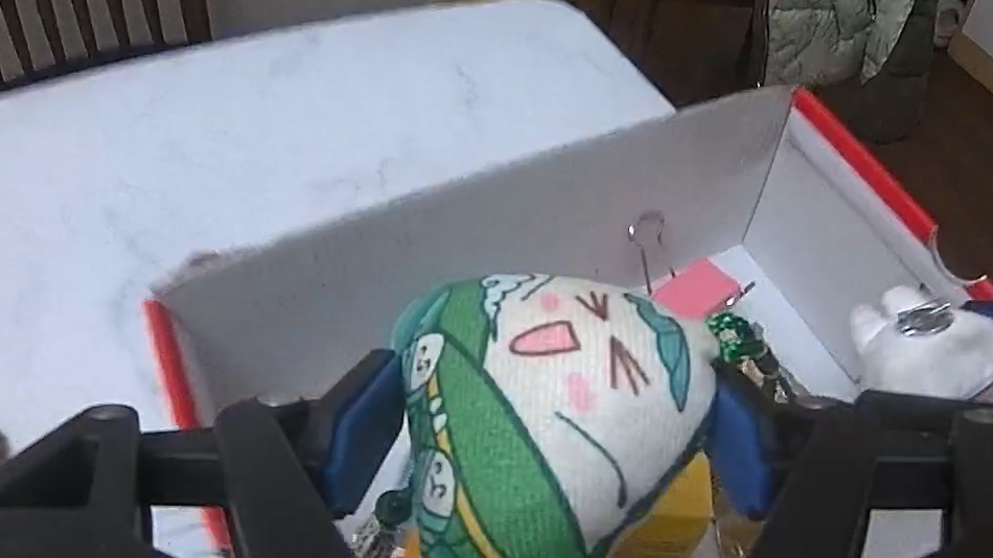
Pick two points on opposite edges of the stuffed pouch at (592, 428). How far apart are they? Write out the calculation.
Physical size ≈ 5.2 cm
Endpoints: (408, 428), (705, 428)
Size in pixels = 705 - 408 = 297 px
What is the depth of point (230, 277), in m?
0.243
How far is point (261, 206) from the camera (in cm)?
39.8
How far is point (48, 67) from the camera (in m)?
0.947
